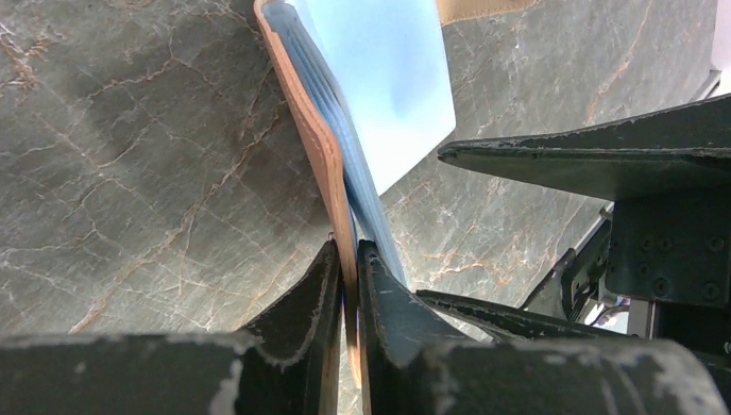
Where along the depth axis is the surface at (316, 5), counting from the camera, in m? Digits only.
0.154
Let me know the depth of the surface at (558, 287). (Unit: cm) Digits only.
39.6
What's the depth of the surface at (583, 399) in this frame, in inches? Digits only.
1.2
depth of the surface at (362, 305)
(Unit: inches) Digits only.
3.8
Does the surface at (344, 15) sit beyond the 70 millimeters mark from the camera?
Yes
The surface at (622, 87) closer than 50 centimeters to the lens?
Yes
